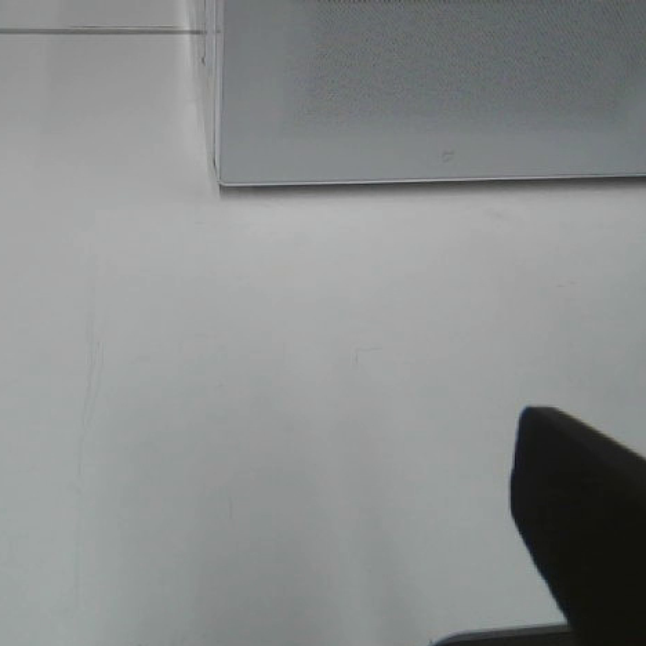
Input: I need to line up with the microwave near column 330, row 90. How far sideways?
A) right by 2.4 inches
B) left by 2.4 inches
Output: A
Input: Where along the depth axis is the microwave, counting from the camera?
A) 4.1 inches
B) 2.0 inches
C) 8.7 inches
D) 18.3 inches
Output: D
